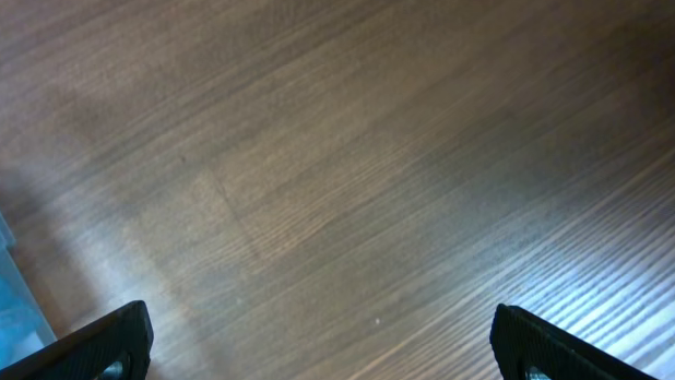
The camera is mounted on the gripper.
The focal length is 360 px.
Q: Estimate how far point <184, 205> lies from point <549, 205> in the physical scene. Answer in inches. Roughly is fine.
A: about 13 in
Q: How long would a straight line from point <70, 117> to point <610, 316> be? Answer in inches. Roughly is fine.
A: about 20 in
Q: Guess how far point <184, 205> is from the lens. Answer in inches. Roughly is fine.
A: about 12 in
Q: Report the depth value at point <610, 316>. Answer in inches. Roughly is fine.
A: about 12 in
Q: Work out how far point <106, 81> is from point <137, 27>. Answer in inches. Roughly is fine.
A: about 2 in
Q: What distance is point <549, 31> from the camera at? Answer in inches. Roughly is fine.
A: about 13 in
